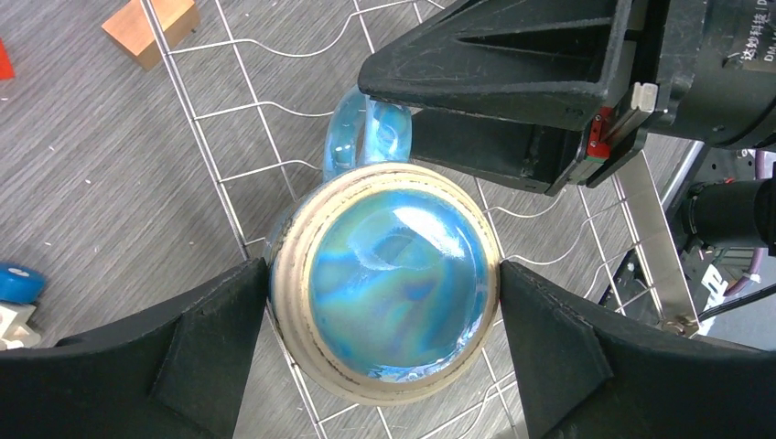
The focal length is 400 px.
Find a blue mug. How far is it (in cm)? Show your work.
Location: (383, 251)
Endpoints: (325, 388), (437, 174)
Size in pixels = sqrt((437 - 325)^2 + (388 - 174)^2) = 242 px
Actual size: about 7.9 cm
Distance from the camera = focal length * actual size / size in pixels = 400 * 7.9 / 242 = 13.1 cm
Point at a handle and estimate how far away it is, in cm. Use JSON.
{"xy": [383, 119], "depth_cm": 14.6}
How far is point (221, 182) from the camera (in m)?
0.265
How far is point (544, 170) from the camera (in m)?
0.179
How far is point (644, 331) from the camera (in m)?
0.082
